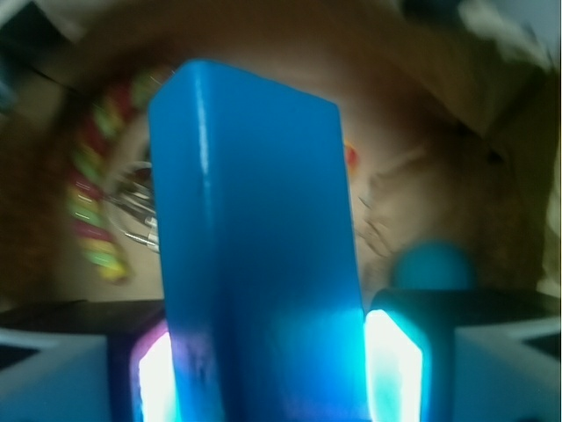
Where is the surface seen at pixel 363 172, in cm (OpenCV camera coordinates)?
(5.6, -2.5, 16.9)

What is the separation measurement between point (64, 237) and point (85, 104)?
8.5cm

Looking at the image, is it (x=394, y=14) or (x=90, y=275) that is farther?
(x=90, y=275)

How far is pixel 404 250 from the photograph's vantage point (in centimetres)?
16.5

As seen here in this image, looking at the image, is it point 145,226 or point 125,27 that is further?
point 145,226

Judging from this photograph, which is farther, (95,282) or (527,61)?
(95,282)

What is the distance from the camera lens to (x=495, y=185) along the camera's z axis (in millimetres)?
142

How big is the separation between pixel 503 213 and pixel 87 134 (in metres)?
0.235

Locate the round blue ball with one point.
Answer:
[435, 265]

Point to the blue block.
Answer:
(255,238)

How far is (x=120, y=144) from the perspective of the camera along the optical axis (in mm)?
178

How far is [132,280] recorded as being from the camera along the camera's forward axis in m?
0.178

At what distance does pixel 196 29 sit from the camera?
0.142 metres

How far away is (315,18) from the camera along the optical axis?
0.428ft

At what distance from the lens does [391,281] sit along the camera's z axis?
16.5cm

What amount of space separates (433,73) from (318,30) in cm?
6.2

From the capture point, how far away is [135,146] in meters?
0.177

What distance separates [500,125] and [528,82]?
0.103 ft

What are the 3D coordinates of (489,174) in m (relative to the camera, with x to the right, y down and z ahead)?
(0.117, -0.021, 0.144)
